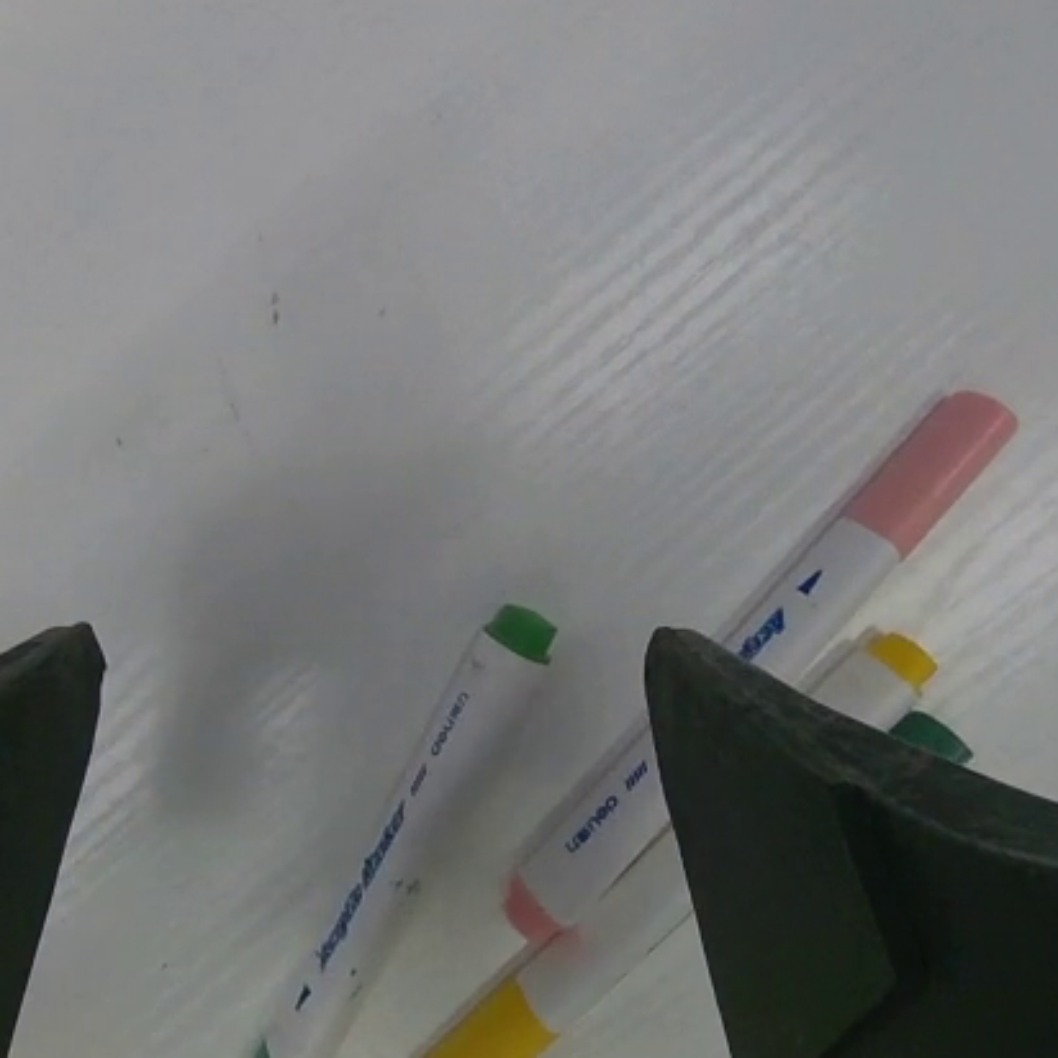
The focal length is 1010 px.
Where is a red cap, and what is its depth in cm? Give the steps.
Pixel: (920, 481)
Edges: (875, 533), (992, 399)
Apparent span = √((992 - 875)² + (533 - 399)²) = 178 px
Physical span ≈ 3.1 cm
Depth = focal length × physical span / apparent span = 1010 × 3.1 / 178 = 17.6 cm
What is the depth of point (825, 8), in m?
0.175
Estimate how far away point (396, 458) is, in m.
0.181
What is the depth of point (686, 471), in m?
0.180
